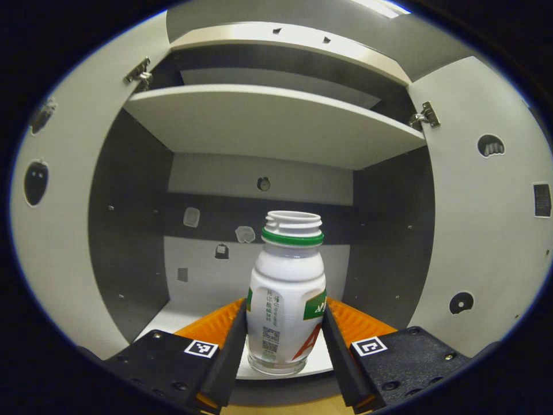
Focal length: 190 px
What's the depth of the white bottle at (x=286, y=294) in this frame? Answer: 9.3 cm
Depth to the spot at pixel (x=309, y=239), please. Answer: 9.5 cm
Camera-wise, the spot at pixel (x=427, y=148) or the spot at pixel (x=316, y=188), which is closer? Answer: the spot at pixel (x=427, y=148)
I want to know how far the spot at pixel (x=349, y=237) is from the camera. Answer: 47.9 cm
Please give distance of the white bottle at (x=286, y=294) from the spot at pixel (x=209, y=183). Answer: 39.2 cm
Would the spot at pixel (x=211, y=98) be farther from the viewpoint than the spot at pixel (x=209, y=183)? Answer: no
What's the z-distance of the spot at pixel (x=358, y=86) from the camera? Answer: 29.2 cm
